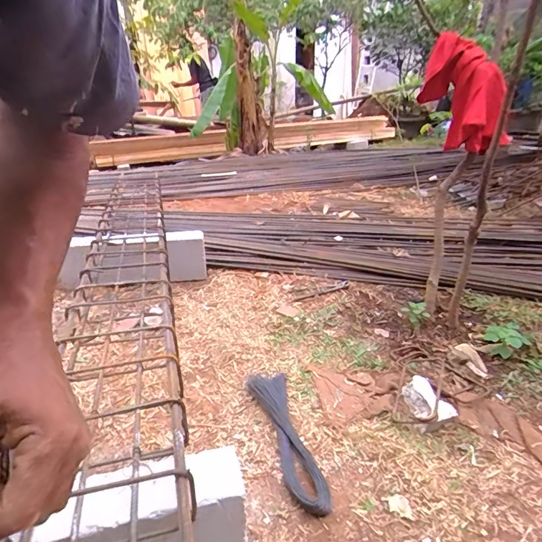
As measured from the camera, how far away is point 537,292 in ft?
5.468

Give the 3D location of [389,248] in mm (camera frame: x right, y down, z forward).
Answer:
(543, -103, 1875)

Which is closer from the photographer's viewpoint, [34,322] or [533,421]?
[34,322]

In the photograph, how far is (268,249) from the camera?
1.949 m

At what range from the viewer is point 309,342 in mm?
1343

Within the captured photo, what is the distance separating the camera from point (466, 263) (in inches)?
59.20

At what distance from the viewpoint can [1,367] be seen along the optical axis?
246mm

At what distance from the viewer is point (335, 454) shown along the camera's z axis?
941 millimetres

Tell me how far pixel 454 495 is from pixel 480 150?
946 millimetres

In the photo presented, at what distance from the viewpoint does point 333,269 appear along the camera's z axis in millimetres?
1731

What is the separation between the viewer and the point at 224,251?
77.51 inches

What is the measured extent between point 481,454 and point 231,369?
0.671 metres

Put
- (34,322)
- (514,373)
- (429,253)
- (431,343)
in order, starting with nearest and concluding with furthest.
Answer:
(34,322)
(514,373)
(431,343)
(429,253)

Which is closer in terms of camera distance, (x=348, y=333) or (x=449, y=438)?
(x=449, y=438)

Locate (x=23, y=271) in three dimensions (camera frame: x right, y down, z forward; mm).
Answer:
(-175, 0, 289)

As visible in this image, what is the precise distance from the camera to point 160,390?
46.01 inches

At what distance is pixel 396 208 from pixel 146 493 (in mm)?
2127

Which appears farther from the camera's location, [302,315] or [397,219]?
[397,219]

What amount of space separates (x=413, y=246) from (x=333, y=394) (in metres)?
0.972

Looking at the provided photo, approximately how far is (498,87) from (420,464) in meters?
1.033

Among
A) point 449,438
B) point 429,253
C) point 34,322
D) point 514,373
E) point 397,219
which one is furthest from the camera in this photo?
point 397,219

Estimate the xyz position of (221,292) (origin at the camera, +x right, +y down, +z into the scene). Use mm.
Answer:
(-200, 88, 1643)

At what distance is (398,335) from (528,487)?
59.9cm
